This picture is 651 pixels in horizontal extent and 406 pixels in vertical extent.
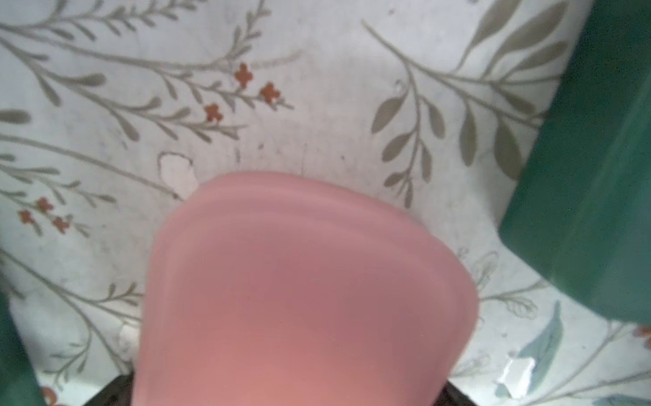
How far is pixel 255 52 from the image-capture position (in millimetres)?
62

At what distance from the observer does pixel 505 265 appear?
0.269ft

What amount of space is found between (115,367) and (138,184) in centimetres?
5.8

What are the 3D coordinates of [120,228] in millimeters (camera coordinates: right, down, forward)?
(-53, 6, 70)

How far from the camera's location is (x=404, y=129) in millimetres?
70

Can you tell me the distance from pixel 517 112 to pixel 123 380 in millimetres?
119

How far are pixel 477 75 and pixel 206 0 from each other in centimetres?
5.7

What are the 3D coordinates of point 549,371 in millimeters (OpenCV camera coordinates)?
(66, 47, 95)

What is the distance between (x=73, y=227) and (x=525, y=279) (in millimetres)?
118

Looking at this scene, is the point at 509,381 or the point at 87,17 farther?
the point at 509,381

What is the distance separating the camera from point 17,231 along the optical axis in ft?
0.220

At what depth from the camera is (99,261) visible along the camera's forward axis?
2.81 inches

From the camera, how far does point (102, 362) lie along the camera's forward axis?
0.265ft

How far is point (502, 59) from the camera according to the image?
0.221 feet

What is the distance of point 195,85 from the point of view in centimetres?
6.3

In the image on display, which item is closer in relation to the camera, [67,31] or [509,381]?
[67,31]

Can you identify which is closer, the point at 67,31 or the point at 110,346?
the point at 67,31

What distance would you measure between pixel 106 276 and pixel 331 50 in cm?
7.8

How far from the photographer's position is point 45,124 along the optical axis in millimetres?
61

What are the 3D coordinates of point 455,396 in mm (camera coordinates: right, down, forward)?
(33, 47, 78)

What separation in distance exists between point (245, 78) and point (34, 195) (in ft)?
0.194
